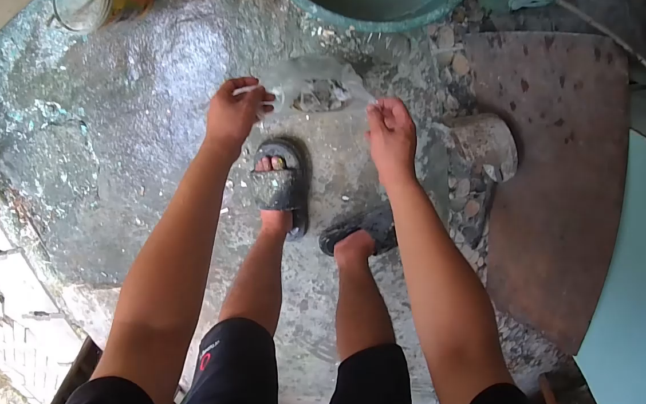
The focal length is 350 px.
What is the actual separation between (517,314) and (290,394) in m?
1.042

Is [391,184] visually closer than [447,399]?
No

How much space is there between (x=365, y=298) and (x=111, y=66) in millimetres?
909

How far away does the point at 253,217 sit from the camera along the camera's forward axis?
3.292 ft

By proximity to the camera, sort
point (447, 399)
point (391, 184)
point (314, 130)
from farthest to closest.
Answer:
point (314, 130)
point (391, 184)
point (447, 399)

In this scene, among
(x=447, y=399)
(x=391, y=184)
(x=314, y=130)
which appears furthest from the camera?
(x=314, y=130)

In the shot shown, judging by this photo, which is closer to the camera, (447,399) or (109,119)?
(447,399)

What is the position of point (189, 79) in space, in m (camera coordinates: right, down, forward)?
(-0.328, -0.315, 0.811)

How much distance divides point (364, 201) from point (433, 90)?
1.134 feet

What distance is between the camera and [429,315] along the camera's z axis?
38.4cm

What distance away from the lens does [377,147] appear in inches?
18.36

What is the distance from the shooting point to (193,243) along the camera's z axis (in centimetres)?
35.8

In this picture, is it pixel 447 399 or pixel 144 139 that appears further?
pixel 144 139

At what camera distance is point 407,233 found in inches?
17.05

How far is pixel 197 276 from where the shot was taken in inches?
14.17

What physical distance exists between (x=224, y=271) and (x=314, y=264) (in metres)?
0.296

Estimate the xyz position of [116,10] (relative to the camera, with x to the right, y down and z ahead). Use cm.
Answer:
(-42.5, -42.7, 58.3)

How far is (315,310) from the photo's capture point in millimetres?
1174

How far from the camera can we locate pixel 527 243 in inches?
34.62

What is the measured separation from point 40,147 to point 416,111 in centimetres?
128.9

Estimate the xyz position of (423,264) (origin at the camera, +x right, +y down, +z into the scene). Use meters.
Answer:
(0.122, 0.073, 0.406)

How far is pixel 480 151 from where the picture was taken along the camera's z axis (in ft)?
2.322

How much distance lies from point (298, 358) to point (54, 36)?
4.811ft
